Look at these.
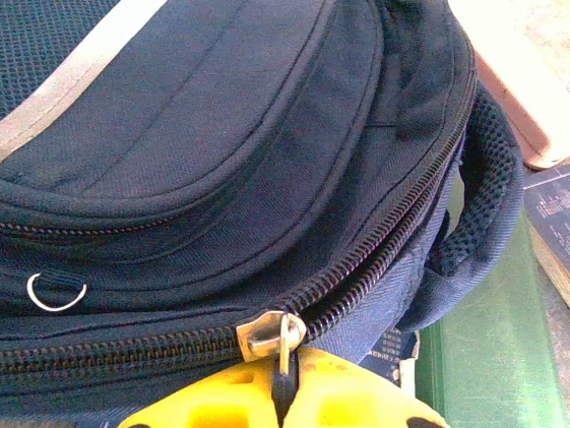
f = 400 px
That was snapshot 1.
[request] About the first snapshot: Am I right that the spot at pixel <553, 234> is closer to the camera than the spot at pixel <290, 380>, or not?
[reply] No
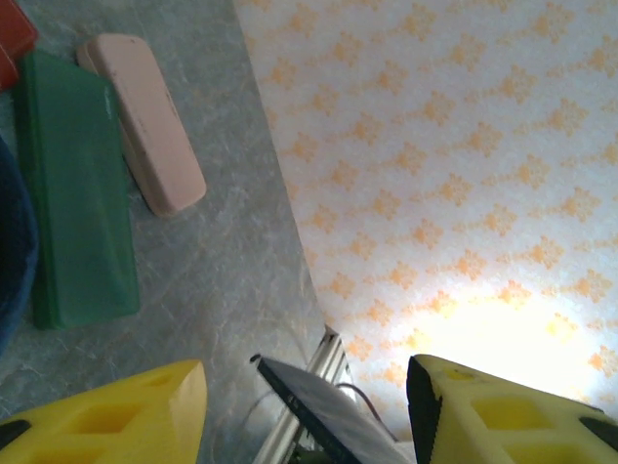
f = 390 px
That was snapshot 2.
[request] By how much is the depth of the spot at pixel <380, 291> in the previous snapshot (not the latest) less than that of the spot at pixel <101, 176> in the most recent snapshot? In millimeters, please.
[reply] 190 millimeters
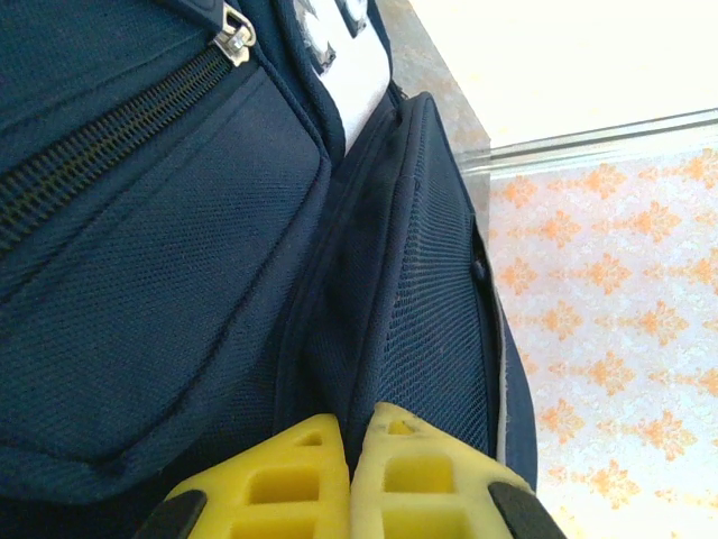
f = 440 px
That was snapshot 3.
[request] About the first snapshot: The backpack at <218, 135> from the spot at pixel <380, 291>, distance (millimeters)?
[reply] 66 millimeters
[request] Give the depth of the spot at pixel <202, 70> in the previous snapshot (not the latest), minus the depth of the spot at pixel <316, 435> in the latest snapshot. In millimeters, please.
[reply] 434 millimeters
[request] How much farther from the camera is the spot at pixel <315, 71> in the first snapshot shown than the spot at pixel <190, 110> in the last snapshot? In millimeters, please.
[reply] 66 millimeters
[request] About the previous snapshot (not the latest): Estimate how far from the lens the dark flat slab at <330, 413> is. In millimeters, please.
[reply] 215 millimeters
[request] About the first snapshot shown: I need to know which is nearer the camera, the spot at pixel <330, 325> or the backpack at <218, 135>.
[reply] The spot at pixel <330, 325>
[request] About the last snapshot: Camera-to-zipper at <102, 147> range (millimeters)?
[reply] 81 millimeters
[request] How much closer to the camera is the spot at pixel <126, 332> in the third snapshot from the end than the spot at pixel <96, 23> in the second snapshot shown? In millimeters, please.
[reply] 274 millimeters
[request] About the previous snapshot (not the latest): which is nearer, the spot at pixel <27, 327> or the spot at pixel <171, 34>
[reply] The spot at pixel <27, 327>
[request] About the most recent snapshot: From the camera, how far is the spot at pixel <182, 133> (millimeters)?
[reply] 96 millimeters
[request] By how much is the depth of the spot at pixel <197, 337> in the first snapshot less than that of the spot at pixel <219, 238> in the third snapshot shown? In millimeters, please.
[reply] 21 millimeters
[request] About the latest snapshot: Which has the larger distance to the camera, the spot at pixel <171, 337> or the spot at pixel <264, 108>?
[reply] The spot at pixel <264, 108>
